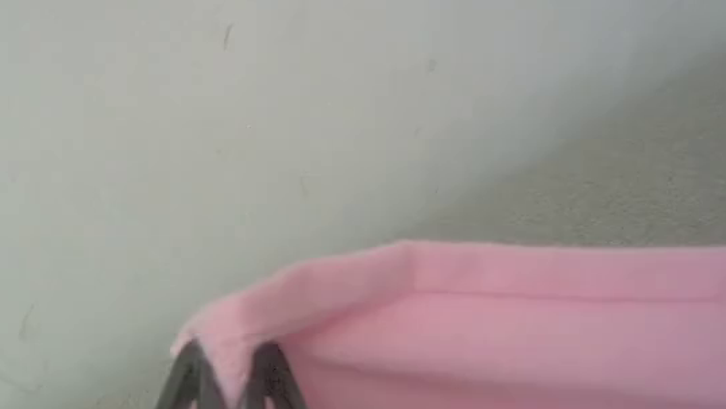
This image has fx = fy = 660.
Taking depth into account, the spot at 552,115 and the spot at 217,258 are 32 cm apart.
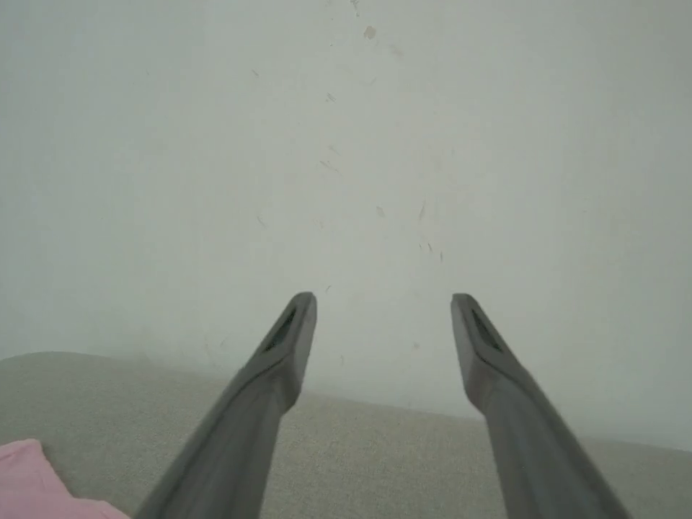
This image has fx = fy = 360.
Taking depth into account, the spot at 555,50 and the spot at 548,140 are 11 cm apart.
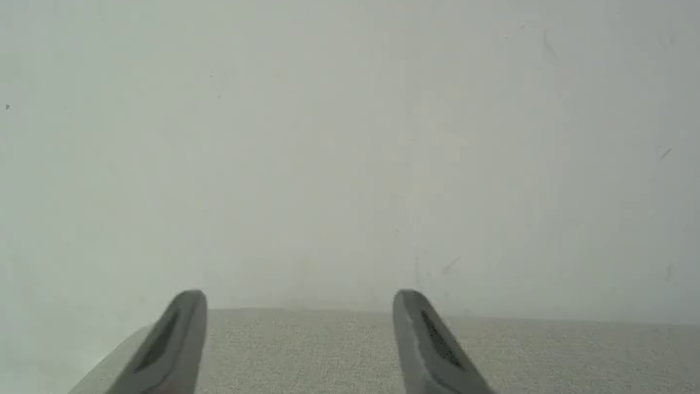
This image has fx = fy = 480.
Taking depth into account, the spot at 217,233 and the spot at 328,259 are 15 cm apart.
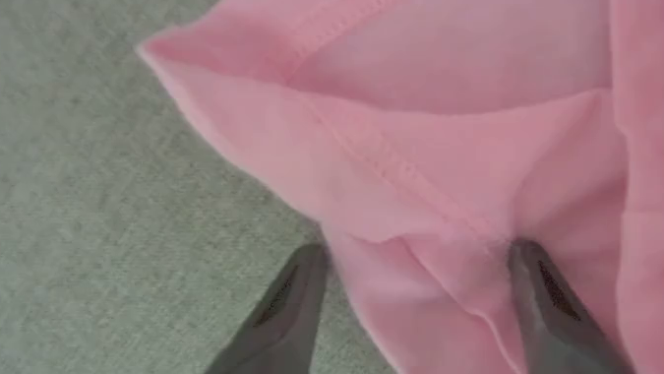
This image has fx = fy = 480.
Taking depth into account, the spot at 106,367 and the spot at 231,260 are 5 cm apart.
